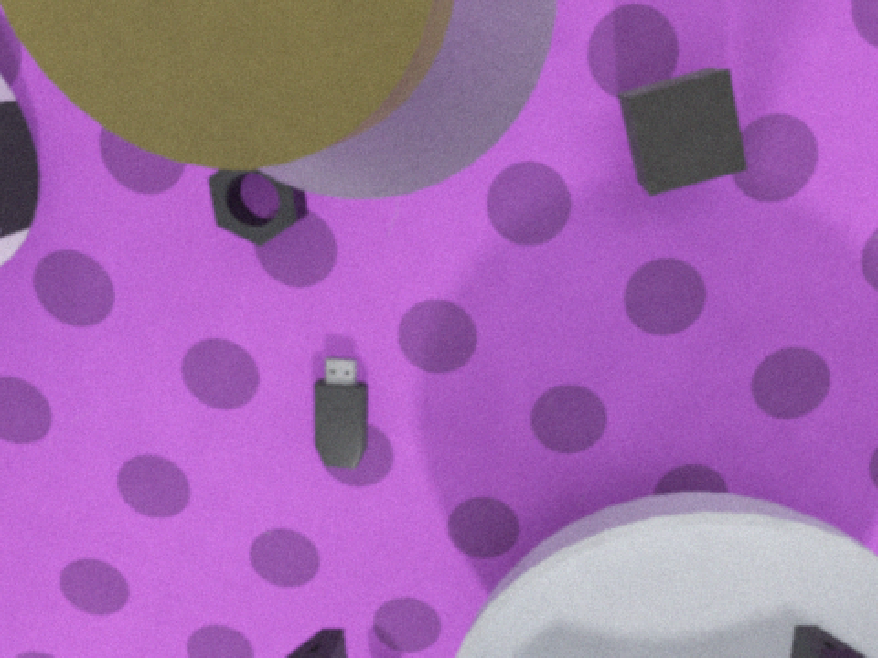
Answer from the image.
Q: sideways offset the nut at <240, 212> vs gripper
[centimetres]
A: Left 7.7 cm
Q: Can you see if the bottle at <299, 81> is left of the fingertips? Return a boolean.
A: True
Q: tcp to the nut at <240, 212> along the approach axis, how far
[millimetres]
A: 55 mm
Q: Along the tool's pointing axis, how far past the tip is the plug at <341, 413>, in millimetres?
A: 55 mm
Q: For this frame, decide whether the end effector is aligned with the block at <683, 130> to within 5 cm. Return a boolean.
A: False
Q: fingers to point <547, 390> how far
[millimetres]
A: 67 mm
